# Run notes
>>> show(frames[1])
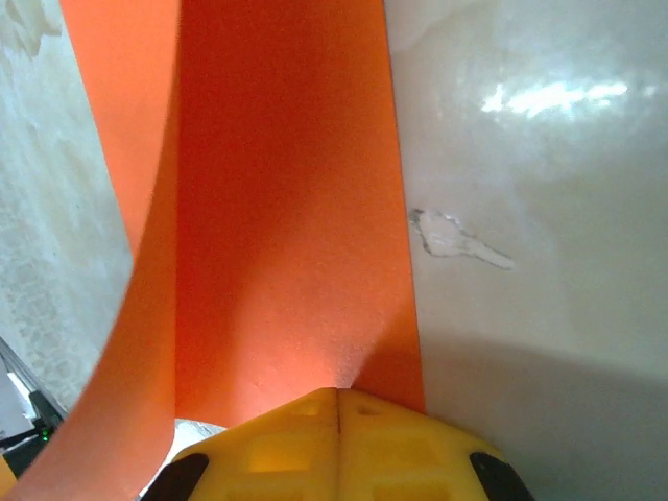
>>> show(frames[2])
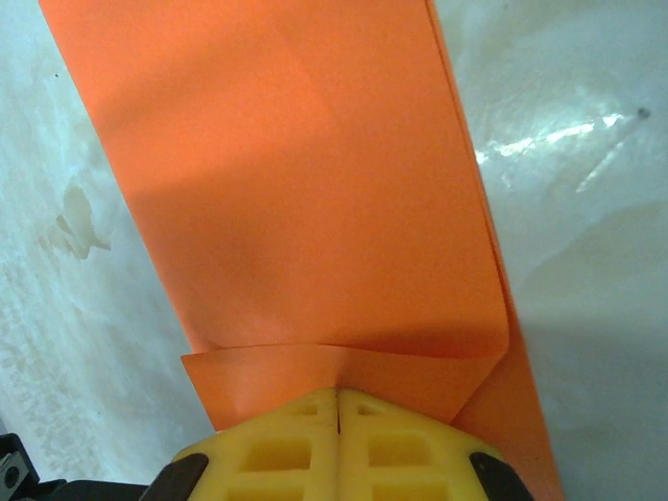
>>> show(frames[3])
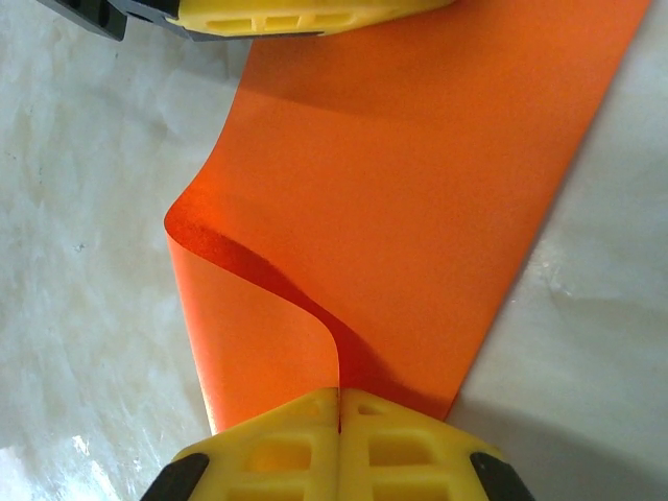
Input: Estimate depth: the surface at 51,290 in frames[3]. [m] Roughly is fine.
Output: 0.20
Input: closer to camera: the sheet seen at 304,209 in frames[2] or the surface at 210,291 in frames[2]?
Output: sheet seen at 304,209 in frames[2]
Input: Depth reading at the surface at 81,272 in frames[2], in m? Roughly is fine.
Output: 0.17
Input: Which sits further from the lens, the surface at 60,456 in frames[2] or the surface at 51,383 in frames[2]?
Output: surface at 60,456 in frames[2]
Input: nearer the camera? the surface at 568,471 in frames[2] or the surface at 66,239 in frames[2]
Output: surface at 568,471 in frames[2]
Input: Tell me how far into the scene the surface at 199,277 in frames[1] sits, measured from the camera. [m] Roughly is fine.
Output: 0.11
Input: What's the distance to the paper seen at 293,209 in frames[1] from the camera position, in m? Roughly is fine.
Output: 0.08
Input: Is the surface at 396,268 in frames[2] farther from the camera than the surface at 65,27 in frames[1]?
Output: No
